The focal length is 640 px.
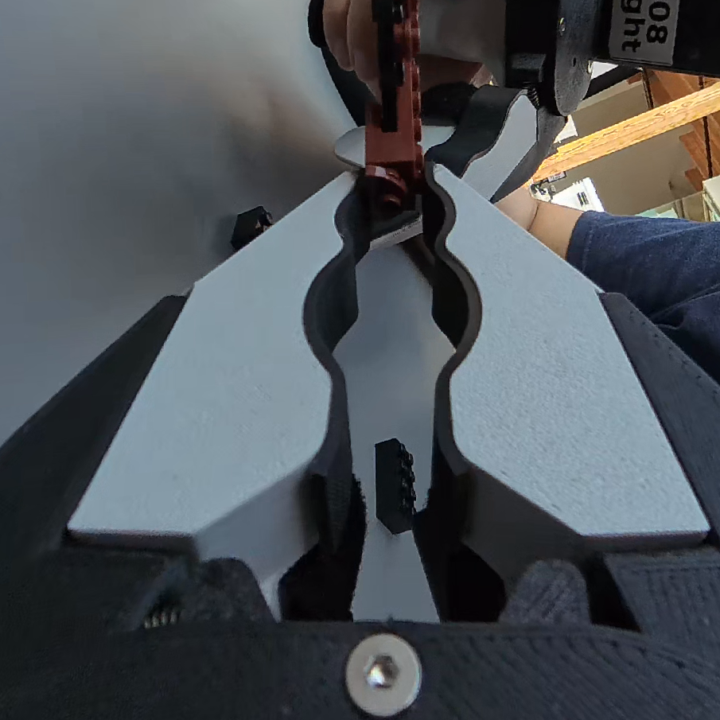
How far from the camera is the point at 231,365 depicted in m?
0.087

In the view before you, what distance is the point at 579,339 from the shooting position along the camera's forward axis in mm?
86

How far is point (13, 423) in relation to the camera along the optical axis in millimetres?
126

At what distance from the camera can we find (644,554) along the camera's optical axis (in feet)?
0.218

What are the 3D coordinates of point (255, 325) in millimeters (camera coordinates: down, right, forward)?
(-6, -14, 92)

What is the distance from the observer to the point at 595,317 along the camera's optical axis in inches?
3.51

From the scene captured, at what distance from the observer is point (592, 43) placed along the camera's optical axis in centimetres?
23.6

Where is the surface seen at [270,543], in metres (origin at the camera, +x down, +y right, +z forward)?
(0.019, -0.009, 0.076)

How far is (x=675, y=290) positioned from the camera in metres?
0.463

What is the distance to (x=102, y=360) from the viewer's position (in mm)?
89

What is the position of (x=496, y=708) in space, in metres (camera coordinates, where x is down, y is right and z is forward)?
(0.025, 0.011, 0.054)

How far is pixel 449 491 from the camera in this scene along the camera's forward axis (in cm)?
7.9
